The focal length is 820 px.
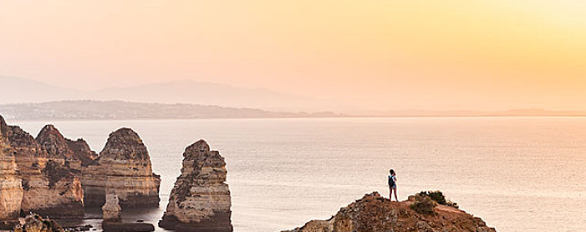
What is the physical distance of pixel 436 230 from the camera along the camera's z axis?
26925 millimetres

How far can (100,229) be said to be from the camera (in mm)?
78014

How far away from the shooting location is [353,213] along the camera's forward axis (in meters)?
28.3

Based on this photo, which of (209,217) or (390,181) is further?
(209,217)

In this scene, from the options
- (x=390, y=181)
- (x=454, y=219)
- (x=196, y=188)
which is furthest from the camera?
(x=196, y=188)

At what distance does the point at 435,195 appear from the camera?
32508mm

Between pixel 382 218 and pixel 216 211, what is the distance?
50.0 meters

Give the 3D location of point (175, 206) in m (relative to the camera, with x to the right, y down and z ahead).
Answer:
(-11.28, 8.64, 78.12)

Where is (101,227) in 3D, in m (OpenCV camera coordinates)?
(-18.61, 10.81, 79.20)

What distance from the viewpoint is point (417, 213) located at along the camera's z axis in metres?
27.7

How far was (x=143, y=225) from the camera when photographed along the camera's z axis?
77.9m

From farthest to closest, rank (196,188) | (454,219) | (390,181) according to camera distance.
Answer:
(196,188)
(390,181)
(454,219)

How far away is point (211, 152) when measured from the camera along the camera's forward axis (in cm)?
7842

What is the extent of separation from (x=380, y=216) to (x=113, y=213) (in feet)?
179

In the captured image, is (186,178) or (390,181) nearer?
(390,181)

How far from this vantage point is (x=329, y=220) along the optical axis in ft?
95.3

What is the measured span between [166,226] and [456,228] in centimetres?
5398

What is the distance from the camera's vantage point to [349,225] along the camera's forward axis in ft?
92.0

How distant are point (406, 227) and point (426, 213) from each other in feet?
3.84

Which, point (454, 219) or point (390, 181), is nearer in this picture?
point (454, 219)

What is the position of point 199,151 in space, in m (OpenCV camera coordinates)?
(-9.05, 3.40, 78.95)

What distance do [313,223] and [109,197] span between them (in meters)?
52.4

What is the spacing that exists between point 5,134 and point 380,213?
181ft
